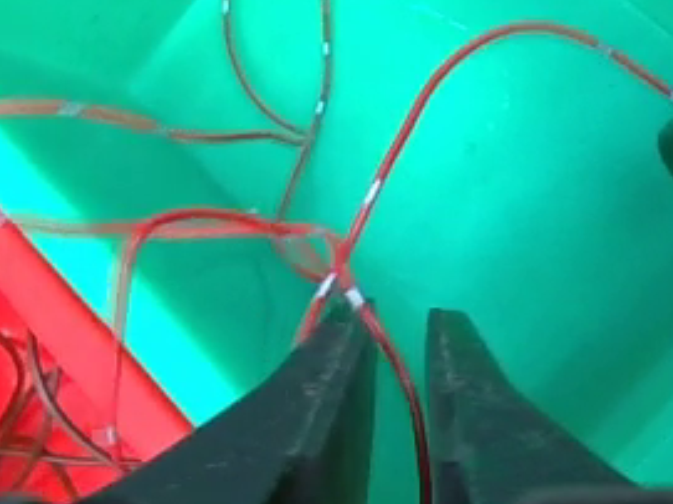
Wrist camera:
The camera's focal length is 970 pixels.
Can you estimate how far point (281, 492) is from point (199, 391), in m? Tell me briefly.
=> Straight-line distance, point (199, 391) to point (281, 492): 0.077 meters.
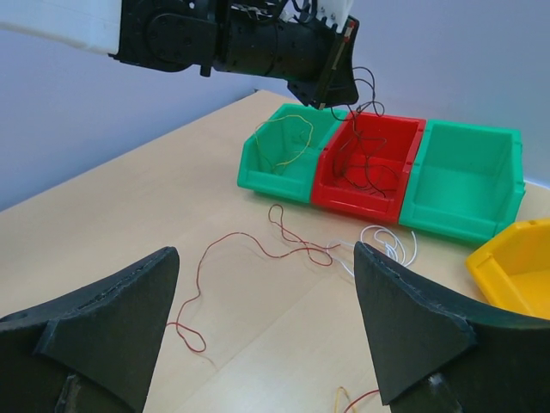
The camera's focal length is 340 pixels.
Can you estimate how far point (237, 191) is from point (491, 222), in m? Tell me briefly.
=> Straight-line distance, point (491, 222) to point (237, 191): 0.355 meters.
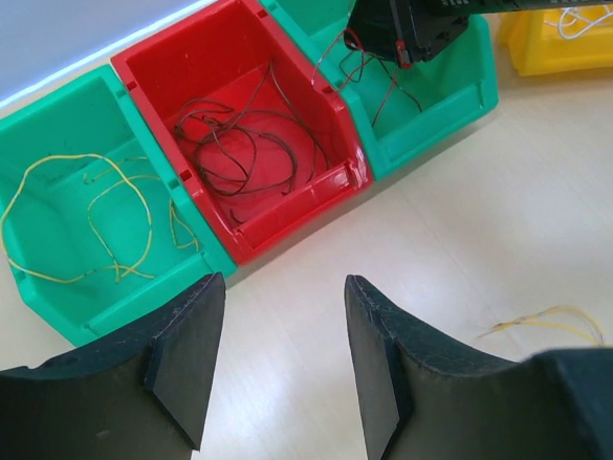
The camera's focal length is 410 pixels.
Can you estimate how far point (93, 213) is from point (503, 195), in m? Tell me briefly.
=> Straight-line distance, point (503, 195) to point (93, 213): 0.342 meters.
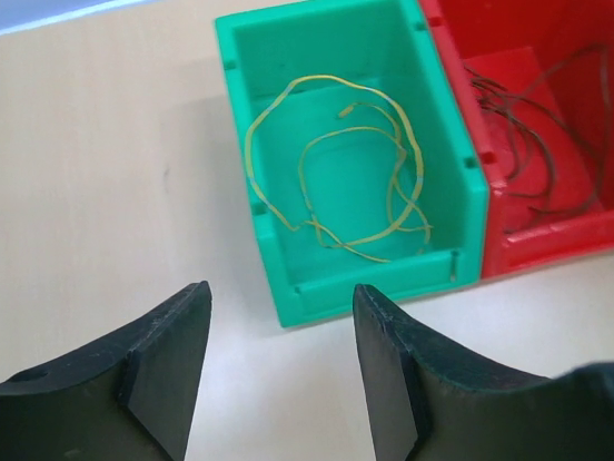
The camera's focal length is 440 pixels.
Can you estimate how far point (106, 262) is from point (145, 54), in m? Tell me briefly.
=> Straight-line distance, point (145, 54) to point (106, 262): 0.172 meters.
